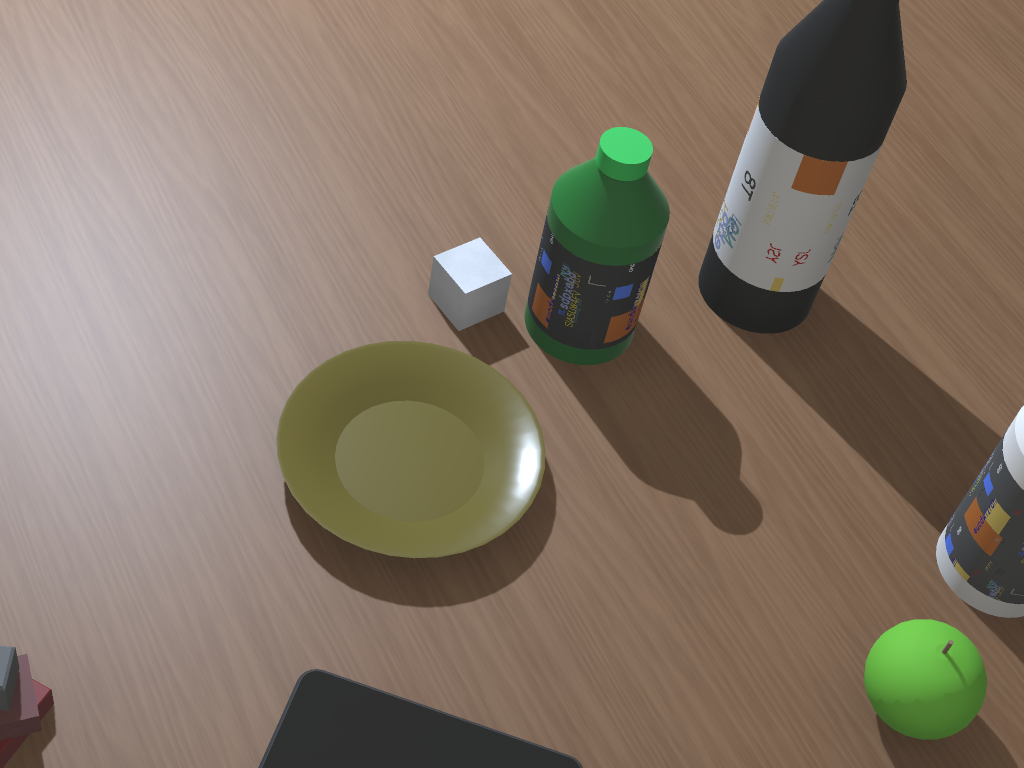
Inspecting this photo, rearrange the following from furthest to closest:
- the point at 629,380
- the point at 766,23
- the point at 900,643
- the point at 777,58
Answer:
1. the point at 766,23
2. the point at 629,380
3. the point at 777,58
4. the point at 900,643

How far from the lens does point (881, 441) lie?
96.7 centimetres

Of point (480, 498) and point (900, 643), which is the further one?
point (480, 498)

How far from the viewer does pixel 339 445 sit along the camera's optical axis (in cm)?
90.2

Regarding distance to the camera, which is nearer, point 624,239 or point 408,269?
point 624,239

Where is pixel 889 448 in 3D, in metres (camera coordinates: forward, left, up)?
(0.965, -0.230, -0.039)

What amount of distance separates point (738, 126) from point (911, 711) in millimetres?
483

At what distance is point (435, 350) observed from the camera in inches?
36.92

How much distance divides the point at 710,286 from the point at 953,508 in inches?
8.03

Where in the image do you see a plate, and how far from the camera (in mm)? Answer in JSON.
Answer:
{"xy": [410, 449], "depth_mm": 907}

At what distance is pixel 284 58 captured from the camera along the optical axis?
43.70 inches

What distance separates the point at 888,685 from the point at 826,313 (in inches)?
11.68

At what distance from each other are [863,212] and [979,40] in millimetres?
243

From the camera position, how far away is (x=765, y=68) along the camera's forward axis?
3.872 ft

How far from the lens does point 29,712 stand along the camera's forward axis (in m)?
0.75

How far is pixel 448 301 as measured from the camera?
38.20 inches

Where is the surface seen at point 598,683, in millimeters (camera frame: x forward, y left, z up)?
(834, -46, -158)

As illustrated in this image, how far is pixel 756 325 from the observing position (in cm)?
100.4
